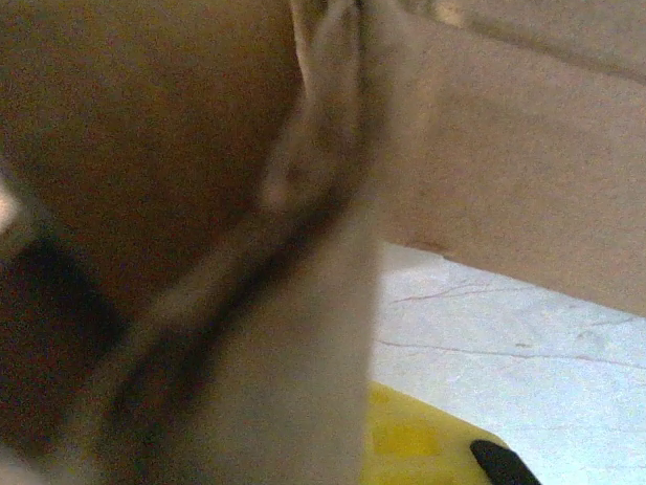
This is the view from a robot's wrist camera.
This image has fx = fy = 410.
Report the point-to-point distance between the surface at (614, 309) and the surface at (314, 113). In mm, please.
Around 89 mm.
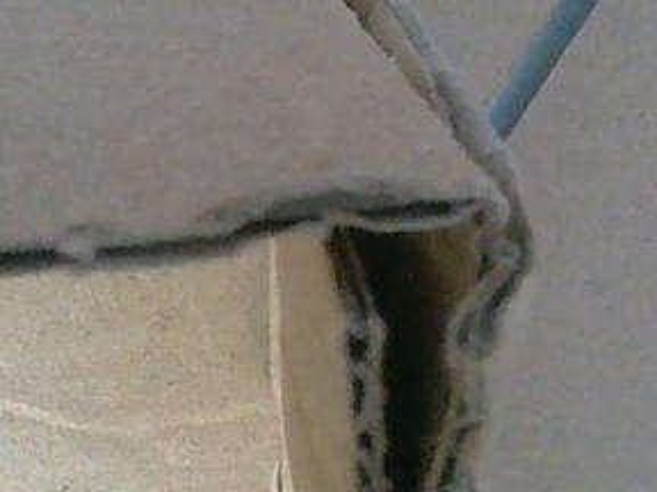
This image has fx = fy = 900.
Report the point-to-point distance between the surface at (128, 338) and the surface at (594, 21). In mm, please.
Around 109 mm.
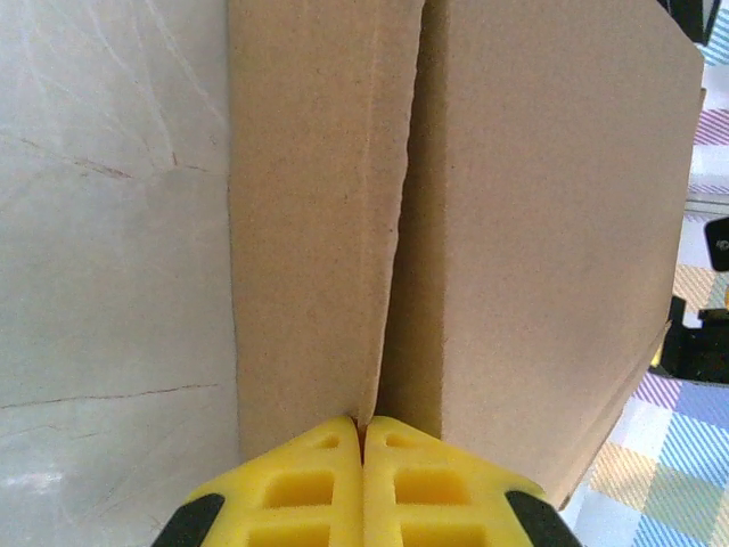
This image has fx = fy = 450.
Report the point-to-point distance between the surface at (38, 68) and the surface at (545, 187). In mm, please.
Around 113 mm.
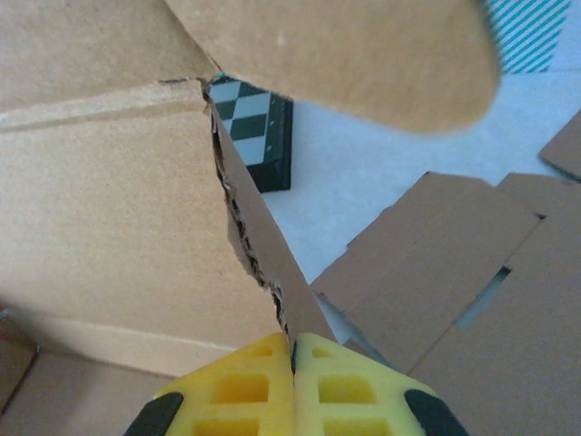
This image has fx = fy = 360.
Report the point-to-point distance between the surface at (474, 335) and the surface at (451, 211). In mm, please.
Around 108 mm.
